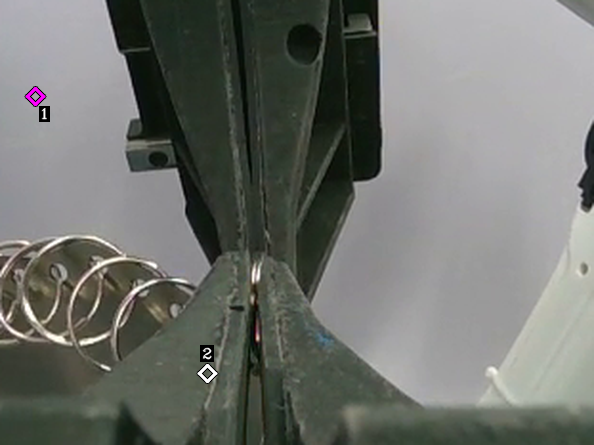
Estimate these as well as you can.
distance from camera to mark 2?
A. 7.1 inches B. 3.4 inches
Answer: B
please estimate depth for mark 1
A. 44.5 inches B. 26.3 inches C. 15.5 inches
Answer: B
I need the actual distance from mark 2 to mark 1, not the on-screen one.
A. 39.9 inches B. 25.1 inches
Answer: B
